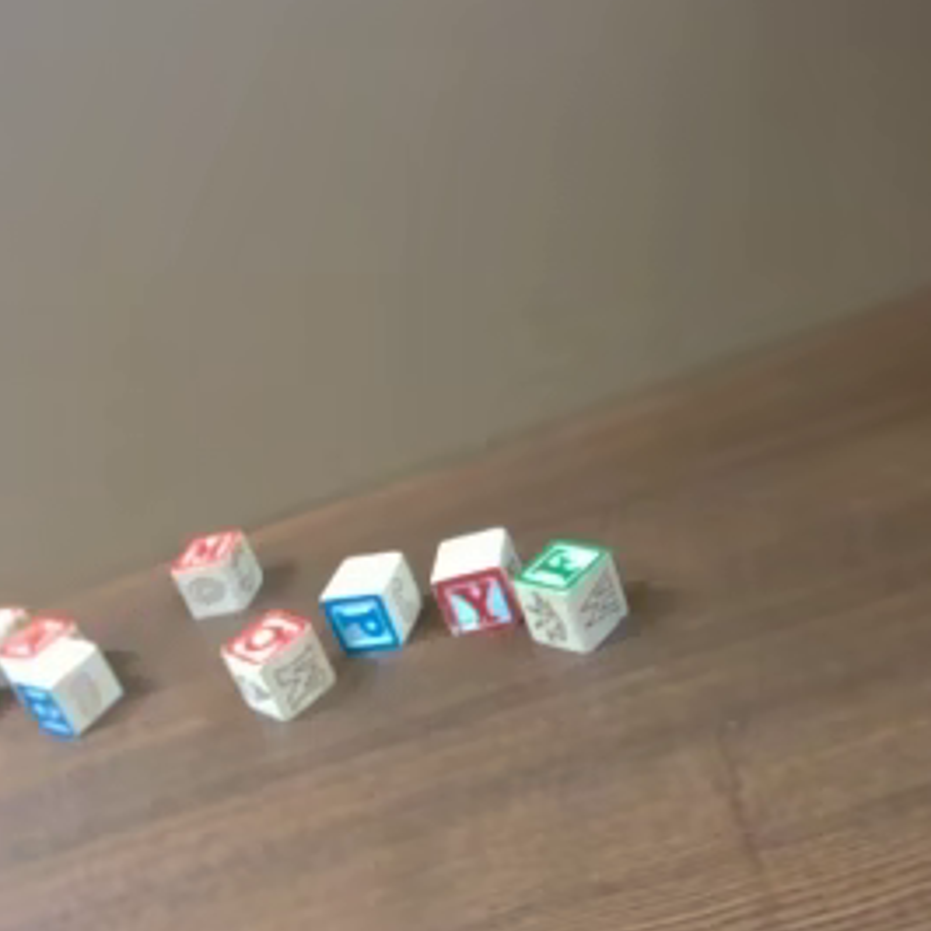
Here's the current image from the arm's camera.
Which appears later when sweeping across the photo from right to left, the white cube at pixel (281, 663) or the red-faced cube at pixel (474, 565)? the white cube
If the white cube at pixel (281, 663) and the red-faced cube at pixel (474, 565) were accidentally swapped, on which side of the red-faced cube at pixel (474, 565) would the white cube at pixel (281, 663) then be, right or left? right
